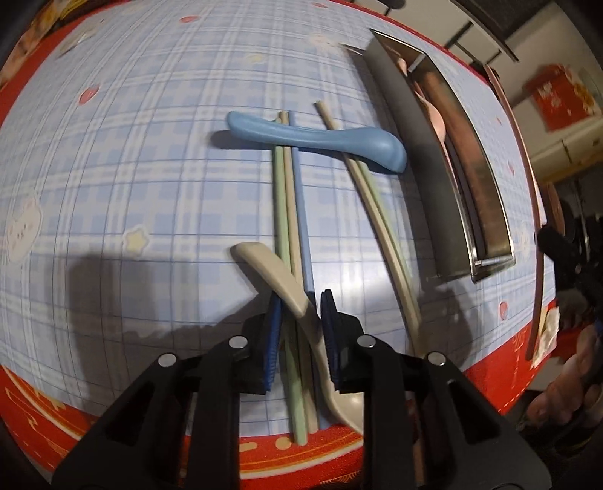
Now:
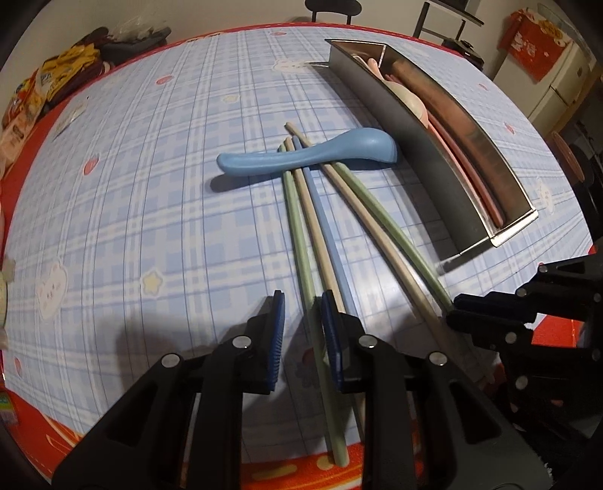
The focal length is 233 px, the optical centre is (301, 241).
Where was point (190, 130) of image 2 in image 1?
[207, 81]
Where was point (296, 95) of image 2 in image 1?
[324, 75]
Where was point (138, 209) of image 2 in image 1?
[132, 155]
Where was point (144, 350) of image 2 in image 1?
[118, 313]
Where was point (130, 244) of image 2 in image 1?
[117, 193]
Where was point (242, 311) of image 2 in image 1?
[231, 292]
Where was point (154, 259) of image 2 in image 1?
[142, 216]
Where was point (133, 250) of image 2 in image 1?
[120, 201]
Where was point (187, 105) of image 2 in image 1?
[209, 53]
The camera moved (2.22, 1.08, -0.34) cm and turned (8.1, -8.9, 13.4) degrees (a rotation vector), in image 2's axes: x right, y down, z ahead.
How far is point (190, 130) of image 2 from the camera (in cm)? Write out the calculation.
Match in image 1: (207, 81)
Lens distortion: too large to triangulate
Depth ≈ 18.1 cm
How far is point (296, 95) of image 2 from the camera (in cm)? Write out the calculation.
Match in image 1: (324, 75)
Lens distortion: too large to triangulate
Depth ≈ 20.6 cm
